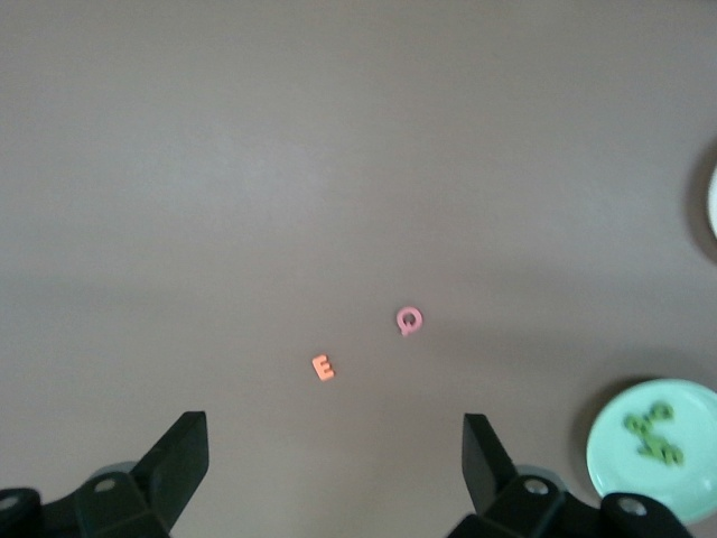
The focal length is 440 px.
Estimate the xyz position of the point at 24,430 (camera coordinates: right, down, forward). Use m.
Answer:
(-0.509, 0.237, 0.649)

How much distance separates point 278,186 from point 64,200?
0.304 metres

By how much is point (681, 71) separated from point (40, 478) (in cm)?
105.3

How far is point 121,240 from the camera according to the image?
602mm

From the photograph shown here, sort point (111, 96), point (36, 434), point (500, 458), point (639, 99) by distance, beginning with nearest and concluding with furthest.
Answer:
point (500, 458) → point (639, 99) → point (111, 96) → point (36, 434)

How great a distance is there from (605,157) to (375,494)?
555mm

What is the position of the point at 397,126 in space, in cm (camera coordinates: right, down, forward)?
(4.5, -19.1, 56.0)

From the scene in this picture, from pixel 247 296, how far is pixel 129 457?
31.1 centimetres

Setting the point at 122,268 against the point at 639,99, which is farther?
the point at 122,268

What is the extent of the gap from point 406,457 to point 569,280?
13.06 inches

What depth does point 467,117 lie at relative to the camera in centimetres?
55.3

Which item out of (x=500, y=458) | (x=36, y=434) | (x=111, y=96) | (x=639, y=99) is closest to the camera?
(x=500, y=458)

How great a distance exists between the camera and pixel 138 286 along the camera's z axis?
60.8cm

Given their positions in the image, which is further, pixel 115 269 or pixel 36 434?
pixel 36 434

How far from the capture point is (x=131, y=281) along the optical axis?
1.996 ft

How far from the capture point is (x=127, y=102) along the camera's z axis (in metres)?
0.578

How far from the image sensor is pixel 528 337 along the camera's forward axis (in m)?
0.582

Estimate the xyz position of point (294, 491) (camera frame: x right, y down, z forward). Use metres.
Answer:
(-0.100, 0.319, 0.633)

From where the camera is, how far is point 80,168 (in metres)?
0.593

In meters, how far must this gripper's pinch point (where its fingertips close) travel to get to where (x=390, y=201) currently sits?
0.440

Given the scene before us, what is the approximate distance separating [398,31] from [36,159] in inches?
20.48

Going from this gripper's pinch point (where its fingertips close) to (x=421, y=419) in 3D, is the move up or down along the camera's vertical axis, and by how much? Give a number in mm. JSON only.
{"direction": "down", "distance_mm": 142}

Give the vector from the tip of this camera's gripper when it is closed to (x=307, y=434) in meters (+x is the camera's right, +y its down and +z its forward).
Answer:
(-0.068, 0.167, 0.456)

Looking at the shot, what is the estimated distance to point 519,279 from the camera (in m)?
0.574

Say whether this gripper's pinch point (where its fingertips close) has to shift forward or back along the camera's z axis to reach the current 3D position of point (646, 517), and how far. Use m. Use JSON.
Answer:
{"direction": "back", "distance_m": 0.072}

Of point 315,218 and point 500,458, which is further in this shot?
point 315,218

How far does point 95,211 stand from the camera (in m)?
0.599
